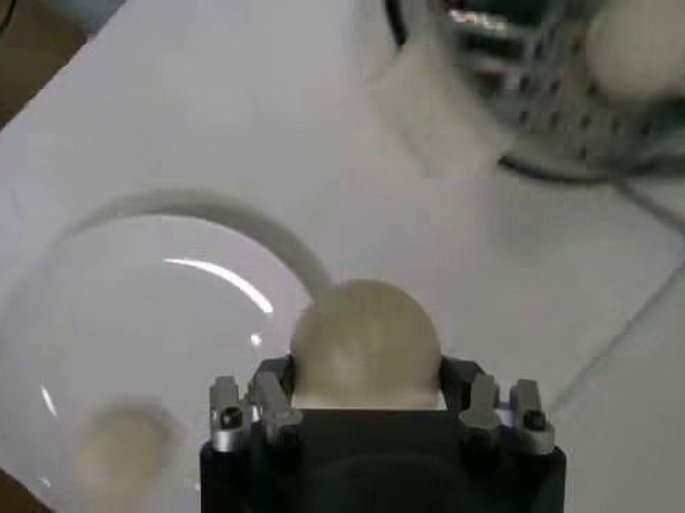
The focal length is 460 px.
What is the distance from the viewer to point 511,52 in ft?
1.044

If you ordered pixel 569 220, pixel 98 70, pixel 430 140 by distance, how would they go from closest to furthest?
pixel 430 140 < pixel 98 70 < pixel 569 220

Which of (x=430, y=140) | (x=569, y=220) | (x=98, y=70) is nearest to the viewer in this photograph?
(x=430, y=140)

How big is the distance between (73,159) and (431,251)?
35.3 centimetres

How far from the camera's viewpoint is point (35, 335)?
0.425m

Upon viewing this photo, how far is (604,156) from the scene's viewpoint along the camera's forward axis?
323 millimetres

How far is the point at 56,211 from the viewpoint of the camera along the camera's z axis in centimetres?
42.2

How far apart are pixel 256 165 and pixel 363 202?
111 millimetres

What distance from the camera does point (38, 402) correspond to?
437 mm

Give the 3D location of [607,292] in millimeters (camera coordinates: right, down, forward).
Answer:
(301, 40, 519)

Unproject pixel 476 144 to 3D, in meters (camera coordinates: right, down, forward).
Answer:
(0.080, -0.067, 0.276)

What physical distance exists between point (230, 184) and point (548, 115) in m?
0.281

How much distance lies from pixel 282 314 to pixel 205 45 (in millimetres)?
260

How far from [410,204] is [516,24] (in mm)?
195

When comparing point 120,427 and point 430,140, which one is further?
point 120,427

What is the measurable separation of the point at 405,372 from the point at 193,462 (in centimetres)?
34.7

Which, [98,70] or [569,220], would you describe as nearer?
[98,70]

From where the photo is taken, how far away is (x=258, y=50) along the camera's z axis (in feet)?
1.420

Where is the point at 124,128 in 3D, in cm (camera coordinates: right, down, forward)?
(-19.9, -11.6, 42.3)

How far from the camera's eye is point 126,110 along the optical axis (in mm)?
422

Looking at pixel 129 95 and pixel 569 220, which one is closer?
pixel 129 95

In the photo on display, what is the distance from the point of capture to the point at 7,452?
1.426 feet

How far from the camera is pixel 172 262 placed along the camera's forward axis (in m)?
0.435
